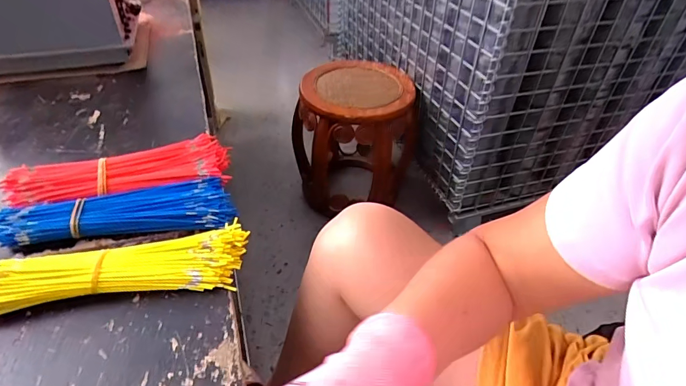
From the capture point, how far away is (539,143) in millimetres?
1042

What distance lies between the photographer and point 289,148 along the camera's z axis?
1449 millimetres

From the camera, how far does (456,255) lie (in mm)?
336

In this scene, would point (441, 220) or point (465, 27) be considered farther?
point (441, 220)

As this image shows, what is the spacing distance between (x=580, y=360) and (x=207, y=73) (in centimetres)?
132.9

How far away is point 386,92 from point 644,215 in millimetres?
959

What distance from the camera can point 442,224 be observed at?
1210mm

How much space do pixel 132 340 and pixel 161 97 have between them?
48.9 centimetres

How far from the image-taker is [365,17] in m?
1.39

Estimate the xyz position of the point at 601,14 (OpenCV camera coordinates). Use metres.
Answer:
(0.530, -0.366, 0.849)

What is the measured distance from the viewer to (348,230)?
0.47 m

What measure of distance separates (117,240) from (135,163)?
0.11 metres

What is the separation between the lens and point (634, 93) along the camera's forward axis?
3.398ft

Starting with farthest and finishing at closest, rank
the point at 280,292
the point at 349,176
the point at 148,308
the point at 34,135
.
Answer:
the point at 349,176 > the point at 280,292 > the point at 34,135 > the point at 148,308

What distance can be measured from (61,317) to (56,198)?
155 mm

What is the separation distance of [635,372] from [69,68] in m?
0.91

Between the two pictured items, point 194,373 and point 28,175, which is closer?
point 194,373

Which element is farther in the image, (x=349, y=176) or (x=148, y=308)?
(x=349, y=176)

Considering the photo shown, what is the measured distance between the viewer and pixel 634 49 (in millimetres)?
937

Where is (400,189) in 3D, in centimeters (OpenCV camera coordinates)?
(17.9, -1.1, 129.1)

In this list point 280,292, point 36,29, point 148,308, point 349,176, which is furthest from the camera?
point 349,176

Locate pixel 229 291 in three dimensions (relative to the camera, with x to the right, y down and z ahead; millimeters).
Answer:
(-117, 101, 426)

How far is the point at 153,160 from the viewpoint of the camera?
0.54 metres
